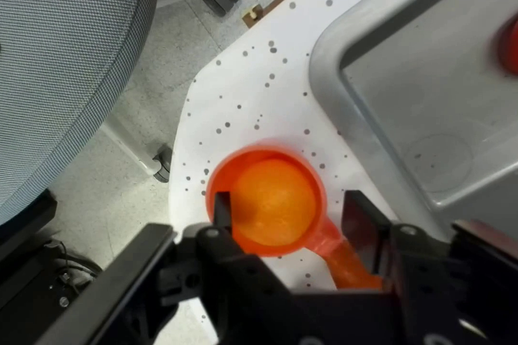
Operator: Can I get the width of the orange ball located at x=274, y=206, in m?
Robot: 0.044 m
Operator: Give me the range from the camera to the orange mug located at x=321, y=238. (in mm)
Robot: 186 mm
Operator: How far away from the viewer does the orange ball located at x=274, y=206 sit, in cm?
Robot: 18.1 cm
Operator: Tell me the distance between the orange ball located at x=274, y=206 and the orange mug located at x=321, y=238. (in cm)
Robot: 3.1 cm
